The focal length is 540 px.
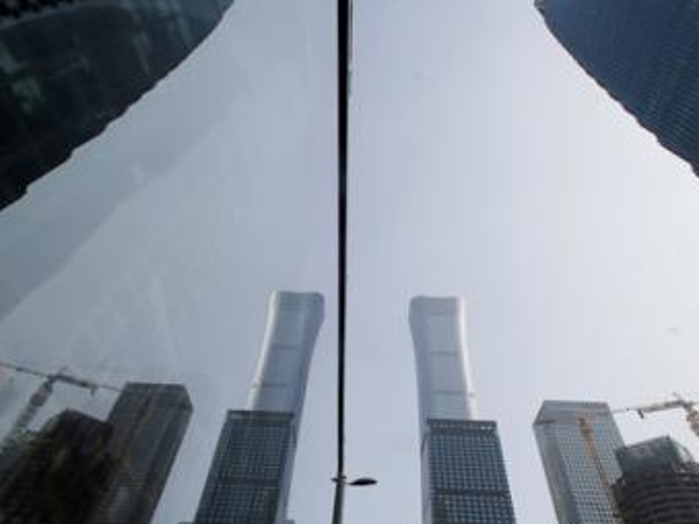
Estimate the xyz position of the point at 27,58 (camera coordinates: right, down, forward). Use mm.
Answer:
(-4007, -2505, 6595)

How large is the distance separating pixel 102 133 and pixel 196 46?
251 cm

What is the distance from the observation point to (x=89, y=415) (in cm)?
683

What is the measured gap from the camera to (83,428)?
26.9ft

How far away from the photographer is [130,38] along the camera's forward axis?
10.9 m

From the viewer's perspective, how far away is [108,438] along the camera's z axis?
9.01 metres

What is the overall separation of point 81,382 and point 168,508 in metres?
5.32

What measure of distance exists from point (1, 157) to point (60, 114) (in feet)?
6.01

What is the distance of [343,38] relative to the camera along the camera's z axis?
315 centimetres

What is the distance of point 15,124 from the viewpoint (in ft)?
21.7

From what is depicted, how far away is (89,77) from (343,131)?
20.7 ft

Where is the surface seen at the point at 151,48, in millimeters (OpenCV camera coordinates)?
(-3680, -3904, 9830)

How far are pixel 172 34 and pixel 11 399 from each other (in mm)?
7569

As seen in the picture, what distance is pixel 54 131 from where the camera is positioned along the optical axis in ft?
21.9

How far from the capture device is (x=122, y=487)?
23.2 meters

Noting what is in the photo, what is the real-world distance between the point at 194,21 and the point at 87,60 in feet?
8.04

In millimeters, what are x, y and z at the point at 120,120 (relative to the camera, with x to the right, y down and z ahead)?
(-2793, -1699, 6444)

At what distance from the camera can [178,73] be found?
23.3 feet
